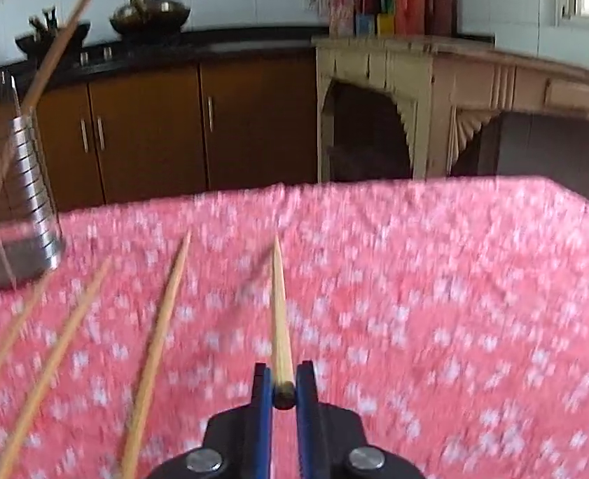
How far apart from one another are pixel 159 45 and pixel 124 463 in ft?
5.387

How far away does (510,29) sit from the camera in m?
1.410

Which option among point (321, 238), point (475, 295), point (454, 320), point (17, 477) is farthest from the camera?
point (321, 238)

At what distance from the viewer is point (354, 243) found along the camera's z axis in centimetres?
37.5

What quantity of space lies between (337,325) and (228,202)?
0.232m

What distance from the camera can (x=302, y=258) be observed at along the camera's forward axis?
1.150 feet

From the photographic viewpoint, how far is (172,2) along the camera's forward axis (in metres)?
1.401

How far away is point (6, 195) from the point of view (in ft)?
0.940

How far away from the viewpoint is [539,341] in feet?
0.812

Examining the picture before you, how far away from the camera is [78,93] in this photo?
4.071 feet

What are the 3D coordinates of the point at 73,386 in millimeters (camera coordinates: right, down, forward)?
(-127, 82, 213)

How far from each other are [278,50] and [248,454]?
4.765 ft

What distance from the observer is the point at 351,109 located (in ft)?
4.669

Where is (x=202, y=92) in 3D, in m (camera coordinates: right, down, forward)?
(-0.305, -0.494, 1.365)

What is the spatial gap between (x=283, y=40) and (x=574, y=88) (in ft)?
4.418

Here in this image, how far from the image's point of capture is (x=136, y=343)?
0.818ft

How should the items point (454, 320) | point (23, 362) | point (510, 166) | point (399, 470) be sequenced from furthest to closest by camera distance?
point (510, 166) → point (454, 320) → point (23, 362) → point (399, 470)

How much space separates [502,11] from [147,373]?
1.826m

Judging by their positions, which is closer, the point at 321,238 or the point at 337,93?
the point at 321,238

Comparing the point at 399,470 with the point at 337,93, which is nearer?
the point at 399,470

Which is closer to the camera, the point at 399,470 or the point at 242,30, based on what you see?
the point at 399,470

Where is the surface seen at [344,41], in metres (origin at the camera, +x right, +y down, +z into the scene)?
(0.137, -0.535, 1.070)

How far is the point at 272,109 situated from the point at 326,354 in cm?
131.9
